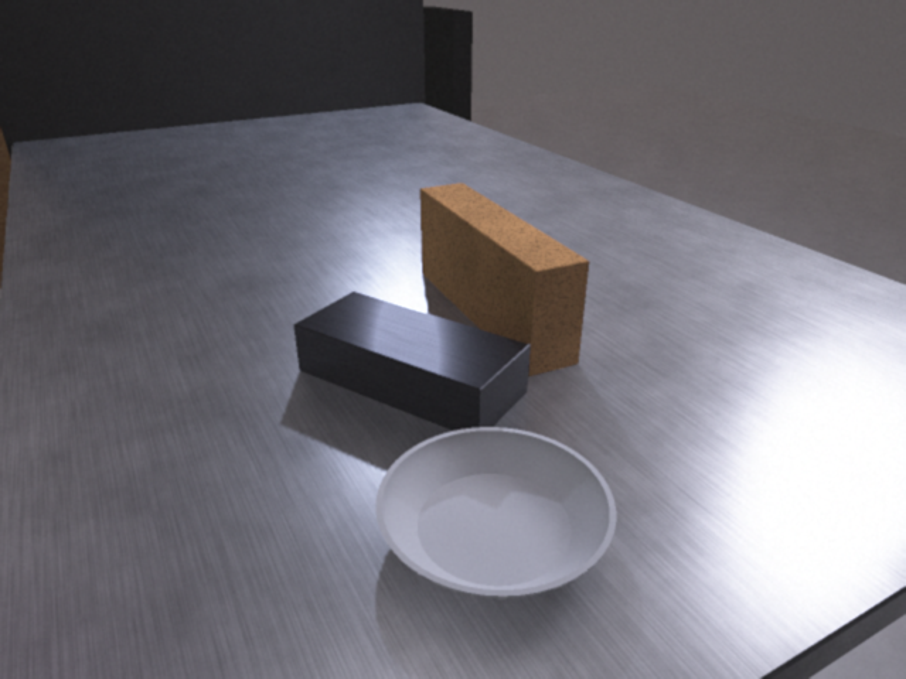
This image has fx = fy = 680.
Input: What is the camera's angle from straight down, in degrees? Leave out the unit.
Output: 61
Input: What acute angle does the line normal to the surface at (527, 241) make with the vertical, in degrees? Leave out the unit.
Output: 0
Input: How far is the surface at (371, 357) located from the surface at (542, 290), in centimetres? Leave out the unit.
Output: 13.7
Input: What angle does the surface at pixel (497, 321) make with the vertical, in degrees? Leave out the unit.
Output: 0
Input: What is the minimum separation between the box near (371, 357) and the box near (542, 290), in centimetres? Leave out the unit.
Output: 2.1
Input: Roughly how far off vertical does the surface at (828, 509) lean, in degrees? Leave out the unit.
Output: 90
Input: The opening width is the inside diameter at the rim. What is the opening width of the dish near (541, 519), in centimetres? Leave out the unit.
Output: 12.9
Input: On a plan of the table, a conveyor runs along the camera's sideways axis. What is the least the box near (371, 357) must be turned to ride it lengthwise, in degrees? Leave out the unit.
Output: 33
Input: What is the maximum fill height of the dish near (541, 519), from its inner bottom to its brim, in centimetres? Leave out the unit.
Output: 2.0
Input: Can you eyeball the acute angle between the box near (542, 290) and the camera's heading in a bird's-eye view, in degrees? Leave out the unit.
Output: 25
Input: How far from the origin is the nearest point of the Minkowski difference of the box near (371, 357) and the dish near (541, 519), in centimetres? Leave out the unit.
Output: 1.5
